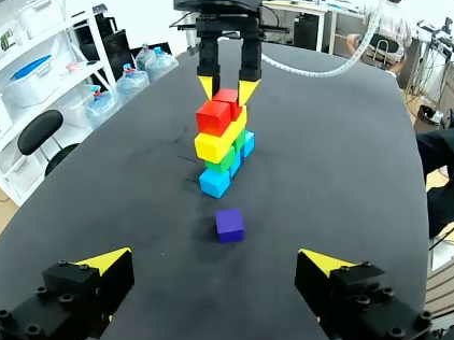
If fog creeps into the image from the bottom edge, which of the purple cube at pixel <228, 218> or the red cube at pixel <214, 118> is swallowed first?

the purple cube

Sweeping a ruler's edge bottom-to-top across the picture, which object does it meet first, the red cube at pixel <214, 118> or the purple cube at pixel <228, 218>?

the purple cube

